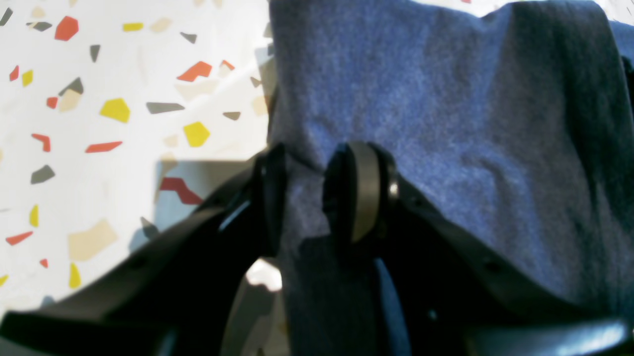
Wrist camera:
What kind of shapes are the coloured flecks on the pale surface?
Irregular, angular chips

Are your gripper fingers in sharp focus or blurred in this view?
Blurred

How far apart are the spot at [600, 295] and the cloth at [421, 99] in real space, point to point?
Around 11.6cm.

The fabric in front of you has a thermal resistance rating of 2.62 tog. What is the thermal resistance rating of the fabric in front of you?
2.62 tog

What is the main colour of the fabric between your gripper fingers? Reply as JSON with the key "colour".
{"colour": "dark blue"}

